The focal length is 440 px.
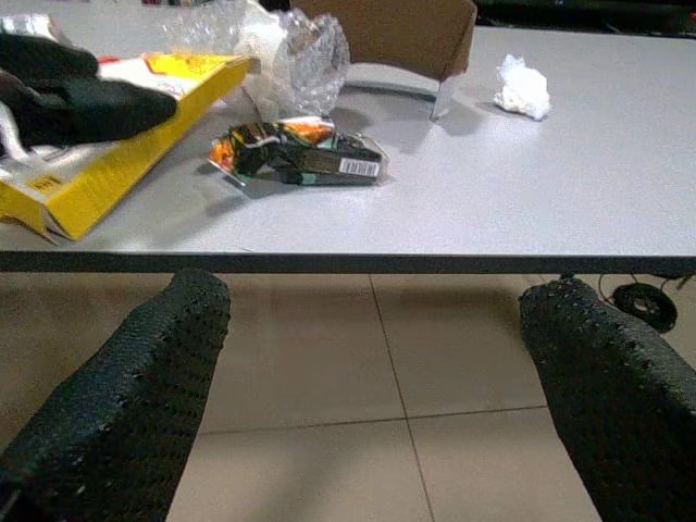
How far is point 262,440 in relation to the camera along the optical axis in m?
0.833

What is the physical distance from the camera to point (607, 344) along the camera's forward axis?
72mm

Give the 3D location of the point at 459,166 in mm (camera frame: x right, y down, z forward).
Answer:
(88, -71, 346)

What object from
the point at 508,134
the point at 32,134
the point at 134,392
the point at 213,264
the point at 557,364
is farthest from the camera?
the point at 508,134

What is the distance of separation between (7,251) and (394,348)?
861mm

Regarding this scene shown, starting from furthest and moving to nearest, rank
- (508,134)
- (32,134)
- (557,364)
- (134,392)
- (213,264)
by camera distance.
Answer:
(508,134) → (213,264) → (32,134) → (557,364) → (134,392)

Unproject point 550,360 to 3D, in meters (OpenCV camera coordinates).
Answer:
(0.041, 0.021, 0.088)

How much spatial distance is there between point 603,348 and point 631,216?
0.923 ft

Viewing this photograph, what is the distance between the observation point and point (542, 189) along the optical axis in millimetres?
326

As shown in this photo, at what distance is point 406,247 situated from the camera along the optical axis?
10.25 inches

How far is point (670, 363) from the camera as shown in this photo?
65 mm

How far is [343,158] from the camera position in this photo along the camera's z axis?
11.69 inches

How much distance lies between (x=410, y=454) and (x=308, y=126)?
734 mm

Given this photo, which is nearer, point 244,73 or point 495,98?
point 244,73

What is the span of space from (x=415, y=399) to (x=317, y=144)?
755mm

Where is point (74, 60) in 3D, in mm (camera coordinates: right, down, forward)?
(-144, -104, 229)

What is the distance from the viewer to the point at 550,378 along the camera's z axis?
88 millimetres

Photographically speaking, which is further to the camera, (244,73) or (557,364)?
(244,73)

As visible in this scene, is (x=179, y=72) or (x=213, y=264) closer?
(x=213, y=264)

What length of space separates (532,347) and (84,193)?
0.773 feet

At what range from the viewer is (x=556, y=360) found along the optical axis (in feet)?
0.281

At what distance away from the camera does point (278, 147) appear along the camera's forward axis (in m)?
0.277

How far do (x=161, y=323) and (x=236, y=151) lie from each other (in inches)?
8.58
